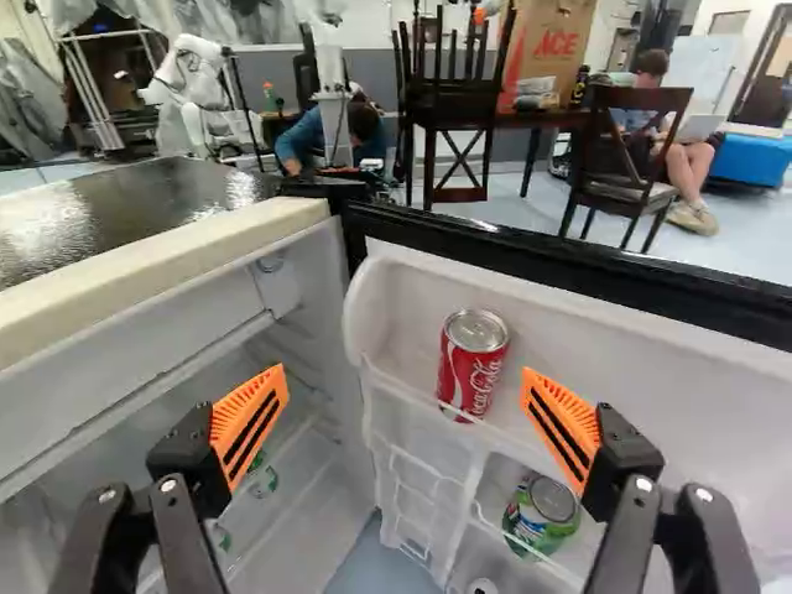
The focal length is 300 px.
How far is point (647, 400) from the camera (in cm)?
23.5
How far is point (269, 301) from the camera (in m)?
0.39
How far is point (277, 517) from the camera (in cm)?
60.8
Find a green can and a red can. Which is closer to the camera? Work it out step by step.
Green can: pixel (541, 514), depth ≈ 30.3 cm
Red can: pixel (473, 363), depth ≈ 23.7 cm
Depths: 23.7 < 30.3
Closer: red can
